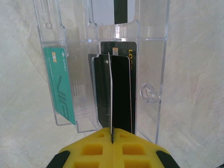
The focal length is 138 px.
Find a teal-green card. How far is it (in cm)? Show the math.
Pixel: (60, 84)
Edges: (54, 47), (63, 117)
Apparent size = √((63 - 54)² + (117 - 47)²) = 71 px
Physical size ≈ 8.5 cm
Distance = focal length × physical size / apparent size = 138 × 8.5 / 71 = 16.5 cm
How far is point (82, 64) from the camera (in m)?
0.184
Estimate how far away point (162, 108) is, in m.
0.247
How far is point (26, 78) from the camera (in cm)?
17.1
